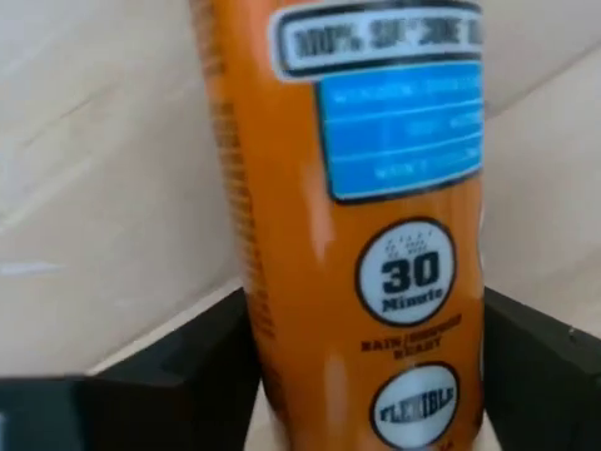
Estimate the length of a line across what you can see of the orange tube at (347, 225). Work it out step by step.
Real size ≈ 4.4 cm
Edge pixels: (236, 225), (478, 225)
Size in the image = 478 - 236 = 242 px
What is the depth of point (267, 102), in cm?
6.1
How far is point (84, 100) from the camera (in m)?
0.103
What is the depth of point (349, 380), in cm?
7.0
